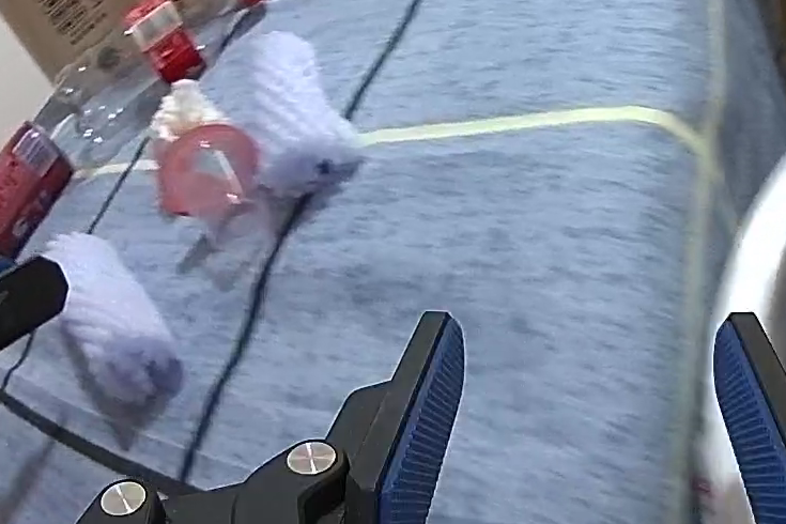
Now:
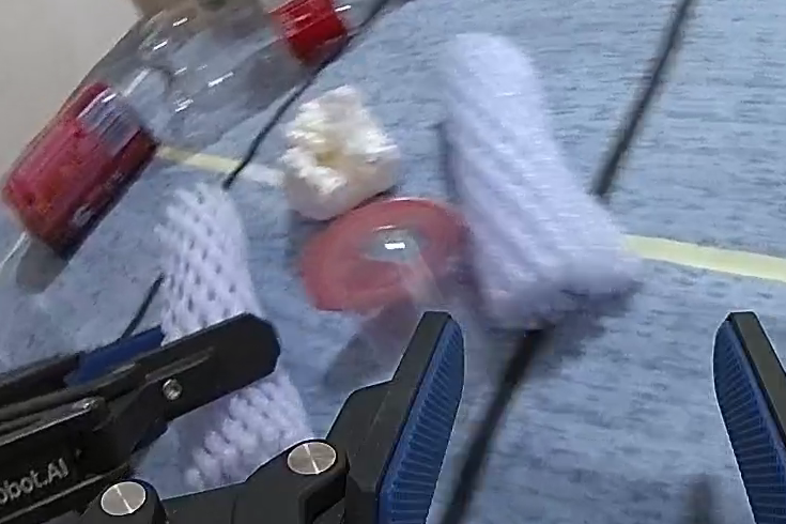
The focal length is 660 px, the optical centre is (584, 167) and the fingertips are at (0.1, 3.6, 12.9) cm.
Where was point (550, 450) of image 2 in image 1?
[303, 264]
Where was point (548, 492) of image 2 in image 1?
[302, 290]
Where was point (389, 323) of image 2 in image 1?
[219, 222]
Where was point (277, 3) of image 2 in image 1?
[148, 44]
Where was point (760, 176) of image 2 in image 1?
[448, 80]
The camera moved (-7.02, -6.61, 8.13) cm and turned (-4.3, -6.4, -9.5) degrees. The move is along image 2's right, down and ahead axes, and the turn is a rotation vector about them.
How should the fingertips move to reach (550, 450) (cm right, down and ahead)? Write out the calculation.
Same point in image 1: (303, 264)
Lens distortion: noticeable, but triangulation still works here
Corrected for the turn = (303, 264) rotated by (4.3, 6.4, 9.5) degrees = (380, 172)
Disparity in y = 172 − 450 = -278 px
Pixels from centre = 172 − 167 = 5 px
Depth = (focal length × move down − pixels from centre × move ahead) ÷ disparity = (660 × (-6.61) − 5 × 8.13) ÷ (-278) = (-4362.6 − 40.65) ÷ (-278) = -4403.25 ÷ (-278) = 15.8 cm
Right of the camera ≈ -0.9 cm
Down from the camera ≈ 7.3 cm
From the fingertips = (right, down, depth) − fingertips = (-0.9, 7.3, 15.8) − (0.1, 3.6, 12.9) = (-1.0, 3.7, 2.9) cm
Would the fingertips close on that exact spot? no
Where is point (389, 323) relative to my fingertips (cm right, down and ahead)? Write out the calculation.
Same point in image 1: (219, 222)
Lens distortion: noticeable, but triangulation still works here
Corrected for the turn = (219, 222) rotated by (4.3, 6.4, 9.5) degrees = (310, 119)
Disparity in y = 119 − 323 = -204 px
Pixels from centre = 119 − 167 = -48 px
Depth = (focal length × move down − pixels from centre × move ahead) ÷ disparity = (660 × (-6.61) − (-48) × 8.13) ÷ (-204) = (-4362.6 − (-390.24)) ÷ (-204) = -3972.36 ÷ (-204) = 19.5 cm
Right of the camera ≈ -6.1 cm
Down from the camera ≈ 4.8 cm
From the fingertips = (right, down, depth) − fingertips = (-6.1, 4.8, 19.5) − (0.1, 3.6, 12.9) = (-6.2, 1.2, 6.6) cm
Would the fingertips close on that exact spot? no
